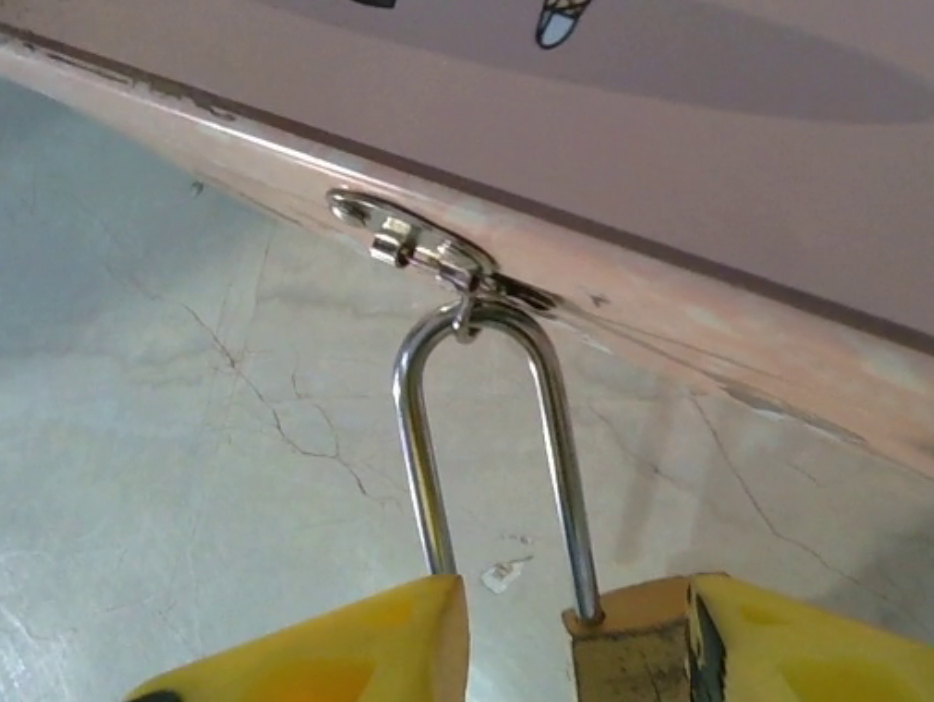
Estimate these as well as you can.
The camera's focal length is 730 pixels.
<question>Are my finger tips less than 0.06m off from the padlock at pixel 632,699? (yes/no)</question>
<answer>yes</answer>
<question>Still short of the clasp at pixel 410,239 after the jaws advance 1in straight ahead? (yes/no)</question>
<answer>no</answer>
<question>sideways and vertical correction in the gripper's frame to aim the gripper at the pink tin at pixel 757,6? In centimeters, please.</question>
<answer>Aligning the claw with the pink tin at pixel 757,6 in the gripper frame takes 1.6cm right and 7.1cm up.</answer>
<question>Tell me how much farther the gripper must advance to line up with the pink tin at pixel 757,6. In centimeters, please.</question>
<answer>That'd be 0.5cm.</answer>
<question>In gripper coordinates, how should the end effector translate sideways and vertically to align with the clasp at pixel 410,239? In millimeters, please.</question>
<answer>Aligning the claw with the clasp at pixel 410,239 in the end effector's frame takes 19mm left and 46mm up.</answer>
